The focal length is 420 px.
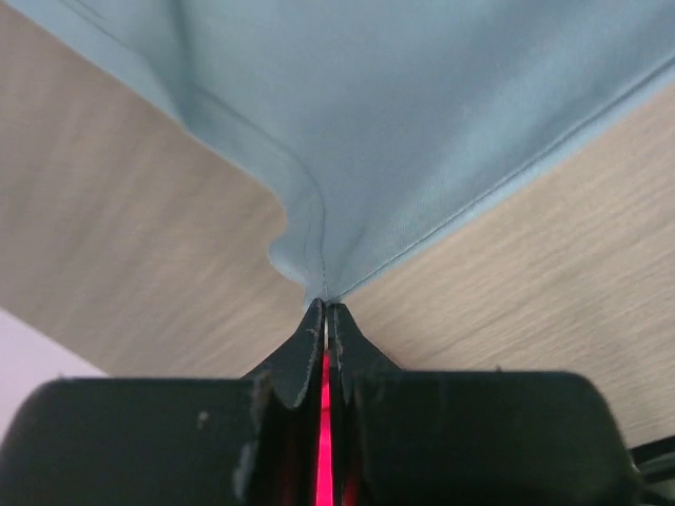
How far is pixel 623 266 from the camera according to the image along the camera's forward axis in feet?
0.722

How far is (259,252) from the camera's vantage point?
255mm

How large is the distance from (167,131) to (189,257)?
82 mm

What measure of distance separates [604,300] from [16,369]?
0.461 metres

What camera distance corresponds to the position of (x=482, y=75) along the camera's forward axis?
0.174 m

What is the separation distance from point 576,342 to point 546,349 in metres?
0.018

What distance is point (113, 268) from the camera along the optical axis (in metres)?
0.283

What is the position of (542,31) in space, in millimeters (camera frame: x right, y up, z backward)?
(82, 90, -164)

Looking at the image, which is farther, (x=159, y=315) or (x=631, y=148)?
(x=159, y=315)

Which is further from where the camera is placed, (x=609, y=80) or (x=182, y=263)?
(x=182, y=263)

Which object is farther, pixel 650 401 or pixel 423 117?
pixel 650 401

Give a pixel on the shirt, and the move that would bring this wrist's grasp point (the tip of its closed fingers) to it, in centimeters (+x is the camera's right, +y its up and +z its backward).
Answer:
[401,127], offset (3.2, 7.6, -3.8)

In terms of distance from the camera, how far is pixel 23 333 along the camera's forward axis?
1.133ft

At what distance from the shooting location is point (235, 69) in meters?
0.182

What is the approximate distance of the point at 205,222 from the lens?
25.0cm

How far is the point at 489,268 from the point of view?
0.770 feet

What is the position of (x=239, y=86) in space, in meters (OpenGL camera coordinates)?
(-0.045, 0.077, -0.187)
